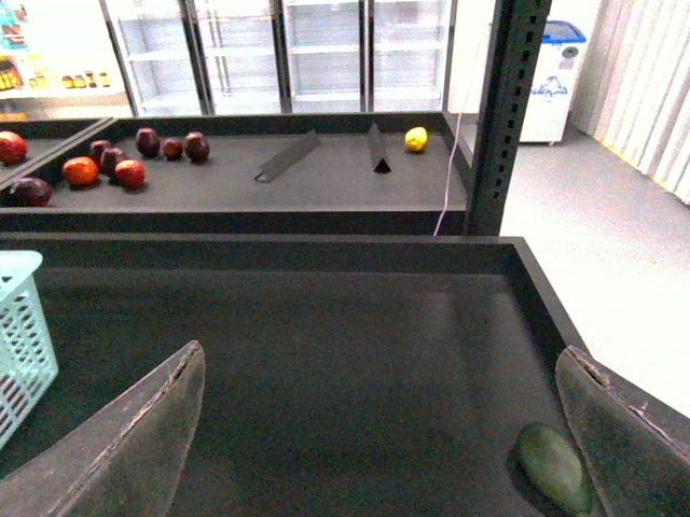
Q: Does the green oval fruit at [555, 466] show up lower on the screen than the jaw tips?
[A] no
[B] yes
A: [B]
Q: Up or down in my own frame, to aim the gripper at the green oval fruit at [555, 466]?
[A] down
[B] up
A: [A]
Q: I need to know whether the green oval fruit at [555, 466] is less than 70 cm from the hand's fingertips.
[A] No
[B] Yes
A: [B]
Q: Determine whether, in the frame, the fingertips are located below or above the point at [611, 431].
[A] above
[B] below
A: [A]
